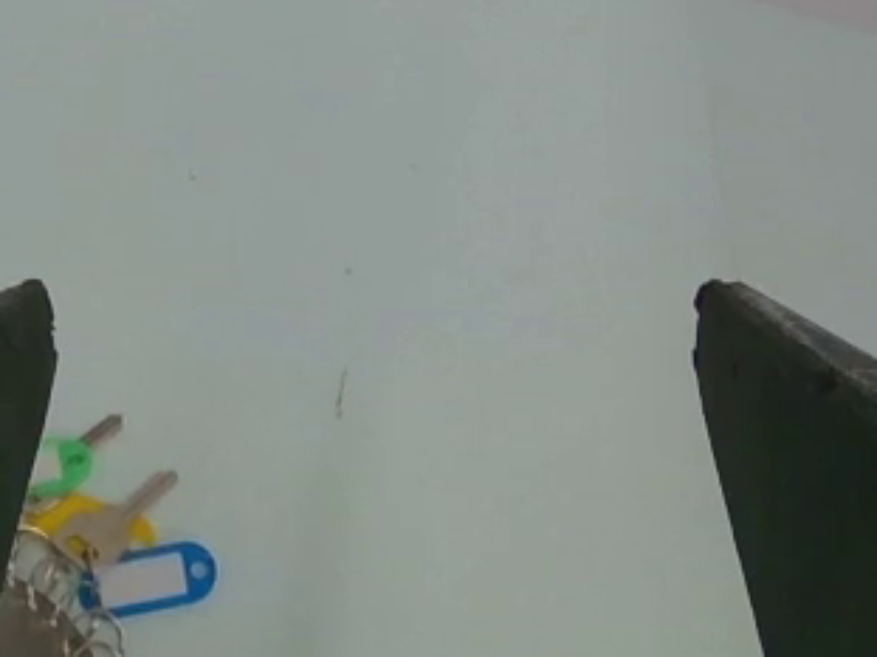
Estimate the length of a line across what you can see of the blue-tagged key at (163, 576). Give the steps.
Physical size ≈ 4.8 cm
Edge pixels: (79, 593), (215, 566)
Size in the image = sqrt((215 - 79)^2 + (593 - 566)^2) = 139 px
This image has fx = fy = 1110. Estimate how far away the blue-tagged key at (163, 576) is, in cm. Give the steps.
Distance from the camera = focal length * physical size / size in the image = 1110 * 4.8 / 139 = 38.3 cm
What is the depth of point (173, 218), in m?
0.517
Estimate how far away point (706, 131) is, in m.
0.640
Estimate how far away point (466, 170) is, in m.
0.579
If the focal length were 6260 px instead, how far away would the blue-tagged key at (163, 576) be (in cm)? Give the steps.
Distance from the camera = focal length * physical size / size in the image = 6260 * 4.8 / 139 = 216.2 cm
